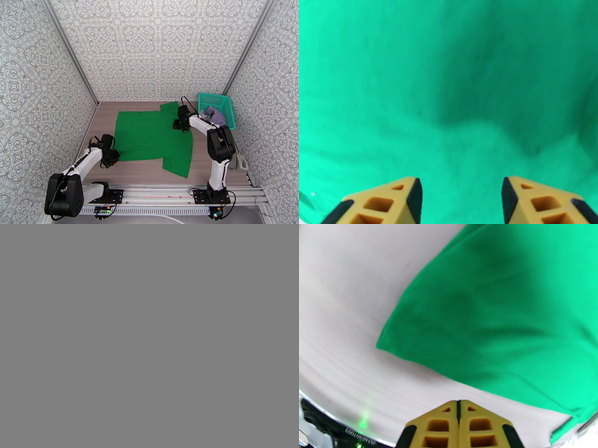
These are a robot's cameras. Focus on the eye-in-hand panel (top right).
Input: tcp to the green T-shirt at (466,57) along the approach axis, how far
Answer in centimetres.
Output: 6.1 cm
